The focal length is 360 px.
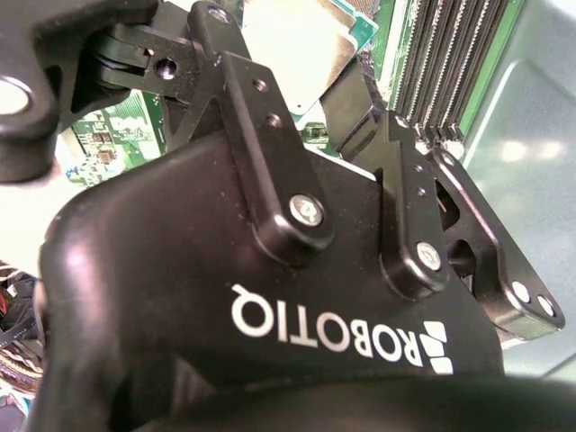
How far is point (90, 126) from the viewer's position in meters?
0.202

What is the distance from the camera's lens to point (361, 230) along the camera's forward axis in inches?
3.56

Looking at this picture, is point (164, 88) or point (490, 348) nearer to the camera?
point (490, 348)

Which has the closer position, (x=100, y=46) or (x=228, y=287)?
(x=228, y=287)

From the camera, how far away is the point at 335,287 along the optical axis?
76 millimetres

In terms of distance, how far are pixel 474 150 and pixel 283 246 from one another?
6.93 inches

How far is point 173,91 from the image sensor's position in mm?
128

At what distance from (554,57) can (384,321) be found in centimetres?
13.6

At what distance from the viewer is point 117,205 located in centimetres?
6.4

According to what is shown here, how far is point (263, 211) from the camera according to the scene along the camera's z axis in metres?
0.071

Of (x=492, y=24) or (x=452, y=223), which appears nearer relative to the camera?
(x=452, y=223)

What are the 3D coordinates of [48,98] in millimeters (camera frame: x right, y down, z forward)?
(-49, -24, 73)

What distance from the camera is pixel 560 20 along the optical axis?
0.138 metres

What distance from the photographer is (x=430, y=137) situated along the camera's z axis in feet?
0.635

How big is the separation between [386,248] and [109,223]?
0.062 metres

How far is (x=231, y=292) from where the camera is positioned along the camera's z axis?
0.064 metres

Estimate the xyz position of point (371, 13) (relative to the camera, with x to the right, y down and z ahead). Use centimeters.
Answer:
(3.7, -8.8, 15.4)

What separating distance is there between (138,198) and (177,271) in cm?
1.7

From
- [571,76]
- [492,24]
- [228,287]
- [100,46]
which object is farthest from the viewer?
[492,24]

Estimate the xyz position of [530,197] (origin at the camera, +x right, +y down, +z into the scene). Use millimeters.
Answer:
(106, -7, 153)

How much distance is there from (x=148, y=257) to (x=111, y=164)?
18.7 centimetres

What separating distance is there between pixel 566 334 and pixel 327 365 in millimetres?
121

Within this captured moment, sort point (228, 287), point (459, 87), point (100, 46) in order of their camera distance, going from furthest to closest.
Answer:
point (459, 87), point (100, 46), point (228, 287)
